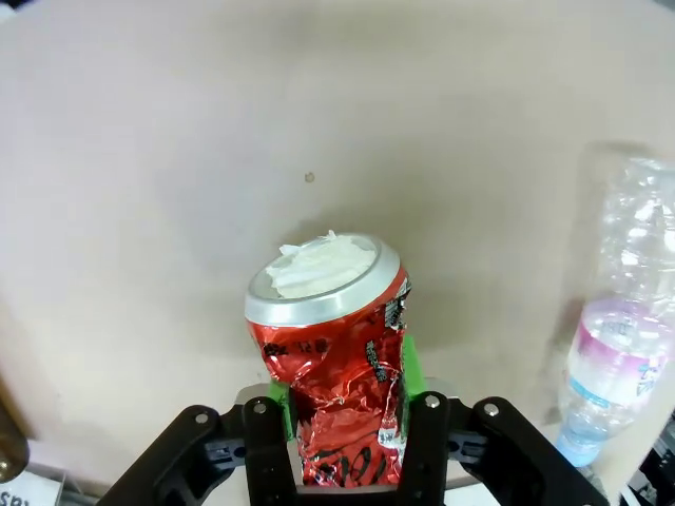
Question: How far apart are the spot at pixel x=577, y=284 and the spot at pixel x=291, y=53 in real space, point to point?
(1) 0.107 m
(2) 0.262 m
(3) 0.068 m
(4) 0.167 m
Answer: (4)

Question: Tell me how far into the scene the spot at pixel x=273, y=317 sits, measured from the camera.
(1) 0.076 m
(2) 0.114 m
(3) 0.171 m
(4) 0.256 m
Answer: (2)

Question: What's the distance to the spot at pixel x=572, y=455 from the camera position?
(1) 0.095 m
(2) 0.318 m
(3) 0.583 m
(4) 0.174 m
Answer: (4)

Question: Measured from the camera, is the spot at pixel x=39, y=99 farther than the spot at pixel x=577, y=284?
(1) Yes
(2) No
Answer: (2)

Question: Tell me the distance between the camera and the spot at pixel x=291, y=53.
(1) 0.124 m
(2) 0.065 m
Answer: (1)

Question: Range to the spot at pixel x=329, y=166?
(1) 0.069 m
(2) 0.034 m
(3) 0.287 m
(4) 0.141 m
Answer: (4)

